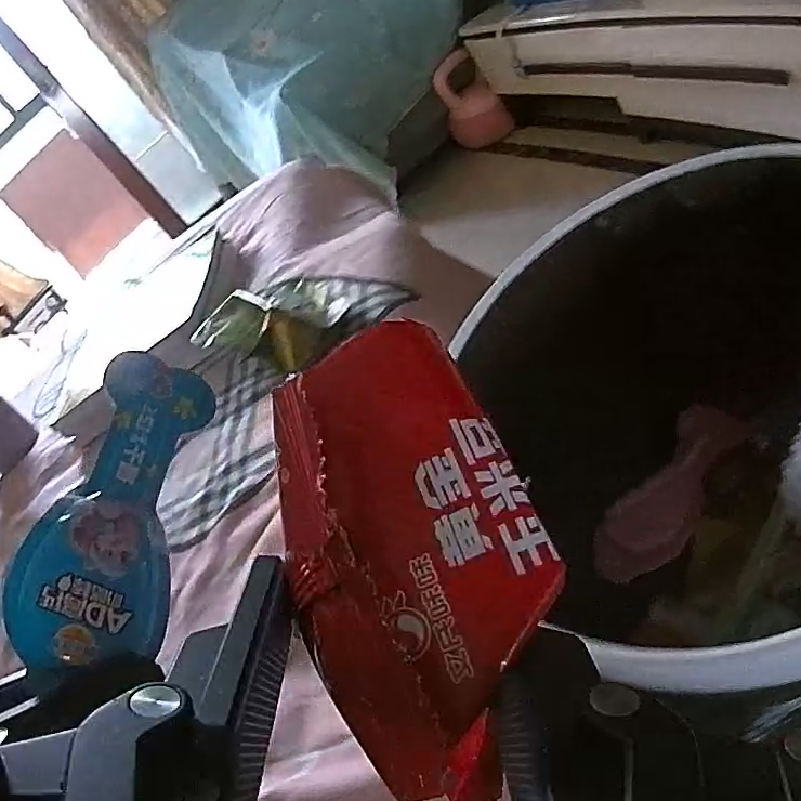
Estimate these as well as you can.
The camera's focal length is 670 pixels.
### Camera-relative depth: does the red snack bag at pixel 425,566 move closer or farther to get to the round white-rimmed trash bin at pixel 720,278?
Farther.

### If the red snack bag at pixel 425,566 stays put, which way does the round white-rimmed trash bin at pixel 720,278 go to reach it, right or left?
Left.

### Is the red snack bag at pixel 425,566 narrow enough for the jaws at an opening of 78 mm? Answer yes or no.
Yes.

